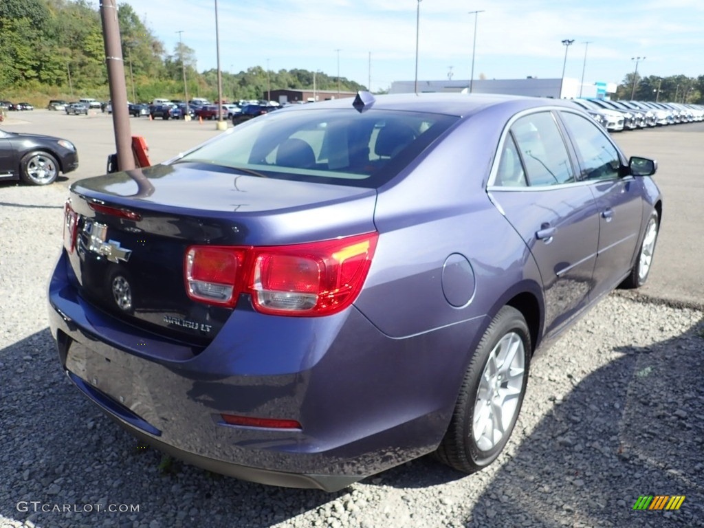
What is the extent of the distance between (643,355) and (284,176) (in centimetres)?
274

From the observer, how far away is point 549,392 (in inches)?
131

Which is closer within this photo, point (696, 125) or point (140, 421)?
point (140, 421)

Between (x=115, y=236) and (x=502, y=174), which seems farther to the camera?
(x=502, y=174)

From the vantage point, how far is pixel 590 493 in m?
2.45

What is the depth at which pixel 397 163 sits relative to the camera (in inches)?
93.2

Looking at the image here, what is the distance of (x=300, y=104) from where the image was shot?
147 inches

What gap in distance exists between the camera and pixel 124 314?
7.22 feet

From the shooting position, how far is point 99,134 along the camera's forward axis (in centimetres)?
2573

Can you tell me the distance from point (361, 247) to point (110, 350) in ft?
3.37

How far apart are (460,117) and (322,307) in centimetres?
137

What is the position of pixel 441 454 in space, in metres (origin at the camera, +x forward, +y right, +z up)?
(2.44, 0.38, -0.81)

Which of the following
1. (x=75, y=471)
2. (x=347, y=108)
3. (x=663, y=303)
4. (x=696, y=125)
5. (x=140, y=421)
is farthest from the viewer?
(x=696, y=125)

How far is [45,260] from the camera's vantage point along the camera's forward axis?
18.9ft

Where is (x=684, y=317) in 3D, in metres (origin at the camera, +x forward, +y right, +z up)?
(4.38, 2.55, -0.41)

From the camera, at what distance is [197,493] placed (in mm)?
2469

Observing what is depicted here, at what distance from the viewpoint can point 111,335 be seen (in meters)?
2.15

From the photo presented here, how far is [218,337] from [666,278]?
15.8 feet

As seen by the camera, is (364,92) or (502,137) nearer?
(502,137)

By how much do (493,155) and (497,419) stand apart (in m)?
1.23

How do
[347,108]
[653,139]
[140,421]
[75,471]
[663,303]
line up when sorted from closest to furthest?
1. [140,421]
2. [75,471]
3. [347,108]
4. [663,303]
5. [653,139]

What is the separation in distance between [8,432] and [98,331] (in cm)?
119

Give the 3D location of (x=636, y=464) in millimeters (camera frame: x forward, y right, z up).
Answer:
(2635, 1310, -923)
